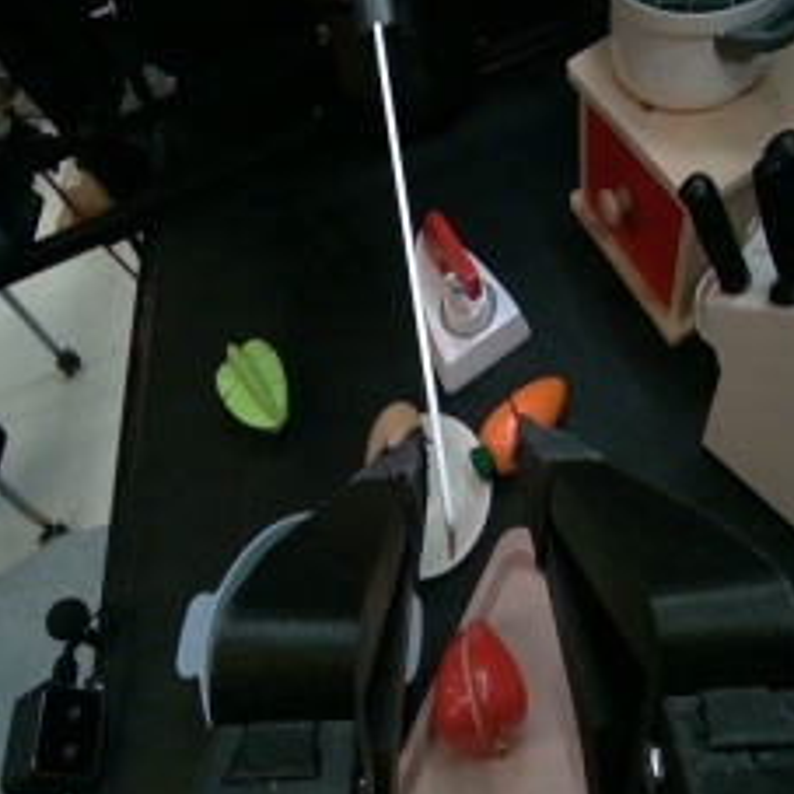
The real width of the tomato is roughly 2.0 in.
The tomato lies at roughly 11.7 in from the camera.
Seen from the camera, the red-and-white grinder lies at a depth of 17.1 in.
